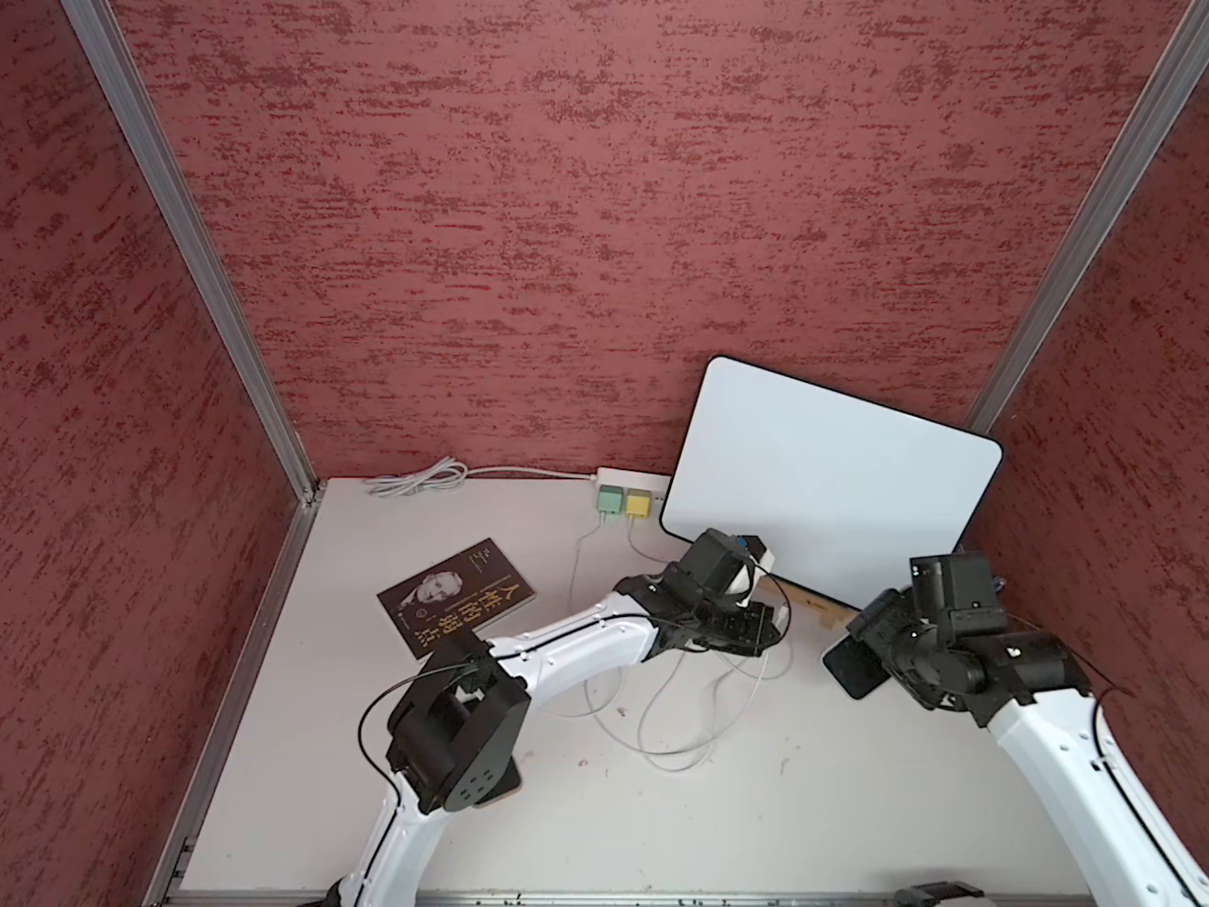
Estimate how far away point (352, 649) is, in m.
1.009
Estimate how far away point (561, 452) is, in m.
1.213
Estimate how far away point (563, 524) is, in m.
1.188
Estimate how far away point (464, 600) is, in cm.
105.2
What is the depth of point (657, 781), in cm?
89.4
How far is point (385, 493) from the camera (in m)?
1.187
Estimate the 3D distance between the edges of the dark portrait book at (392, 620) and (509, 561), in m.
0.208
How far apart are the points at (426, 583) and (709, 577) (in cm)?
53.8
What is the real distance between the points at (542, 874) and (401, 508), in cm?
66.9
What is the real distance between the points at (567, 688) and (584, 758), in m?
0.340
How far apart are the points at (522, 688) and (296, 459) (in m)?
0.863
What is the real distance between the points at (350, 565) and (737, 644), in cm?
66.5
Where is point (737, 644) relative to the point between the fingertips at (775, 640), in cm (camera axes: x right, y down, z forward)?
-6.7, -0.6, -8.0
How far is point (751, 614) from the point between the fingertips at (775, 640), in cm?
10.5
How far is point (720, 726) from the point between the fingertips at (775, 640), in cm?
15.3
